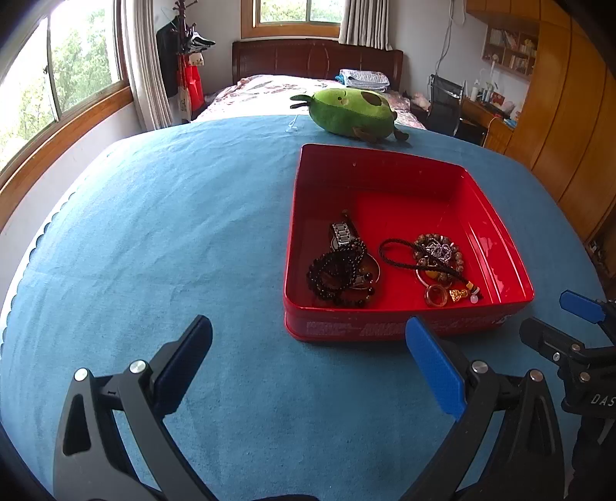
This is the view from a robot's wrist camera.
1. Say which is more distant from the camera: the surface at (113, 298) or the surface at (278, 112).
surface at (278, 112)
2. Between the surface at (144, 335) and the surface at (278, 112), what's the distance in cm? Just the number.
156
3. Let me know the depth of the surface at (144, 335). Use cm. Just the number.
19
